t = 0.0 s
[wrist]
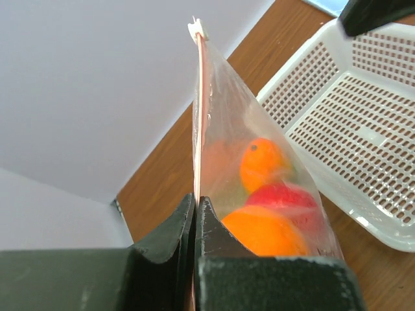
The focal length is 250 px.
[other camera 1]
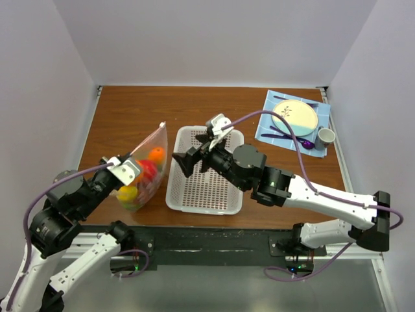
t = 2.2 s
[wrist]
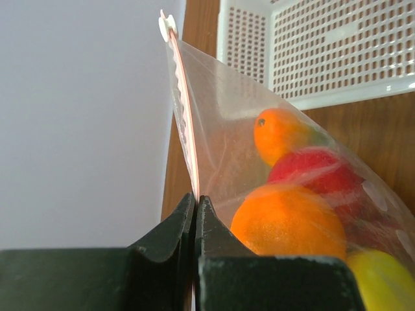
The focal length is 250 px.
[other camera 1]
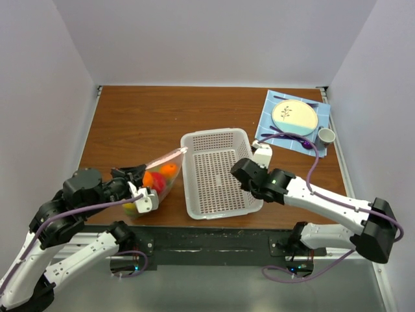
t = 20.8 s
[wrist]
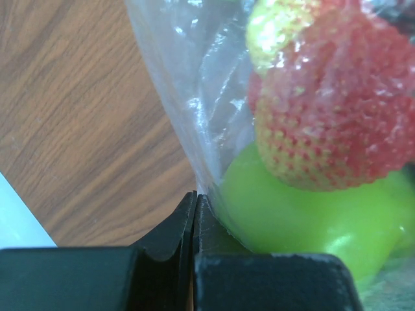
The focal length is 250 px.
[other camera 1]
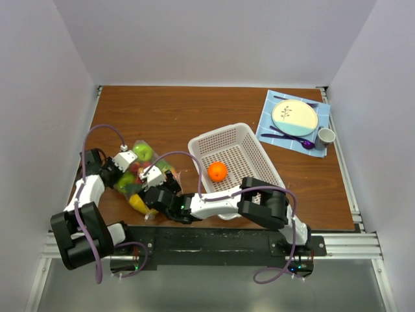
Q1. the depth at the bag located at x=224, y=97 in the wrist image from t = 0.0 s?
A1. 20.0 centimeters

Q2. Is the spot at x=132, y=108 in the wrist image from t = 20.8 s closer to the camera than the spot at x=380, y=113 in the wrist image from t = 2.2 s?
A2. yes

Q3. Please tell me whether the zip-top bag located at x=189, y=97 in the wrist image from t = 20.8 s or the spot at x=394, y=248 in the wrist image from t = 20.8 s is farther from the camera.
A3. the zip-top bag located at x=189, y=97 in the wrist image from t = 20.8 s

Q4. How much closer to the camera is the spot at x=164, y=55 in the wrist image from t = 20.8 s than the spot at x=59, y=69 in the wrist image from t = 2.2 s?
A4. 48.6 centimeters

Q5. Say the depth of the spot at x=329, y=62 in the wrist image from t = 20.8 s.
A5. 7.3 centimeters

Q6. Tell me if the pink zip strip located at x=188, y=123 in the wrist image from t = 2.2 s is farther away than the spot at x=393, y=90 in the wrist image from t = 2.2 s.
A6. no

